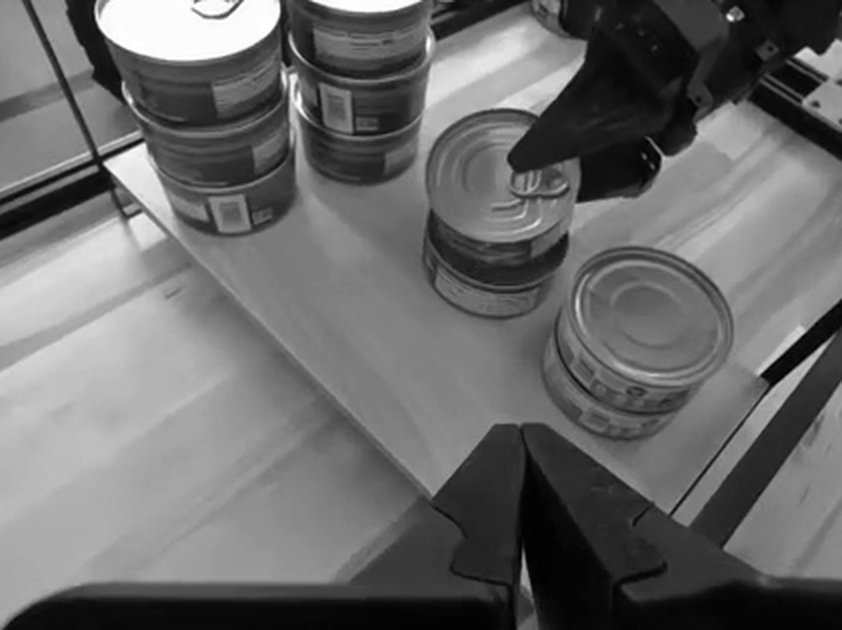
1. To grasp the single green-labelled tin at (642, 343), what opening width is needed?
Maybe 84 mm.
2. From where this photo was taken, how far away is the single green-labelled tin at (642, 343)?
About 319 mm.
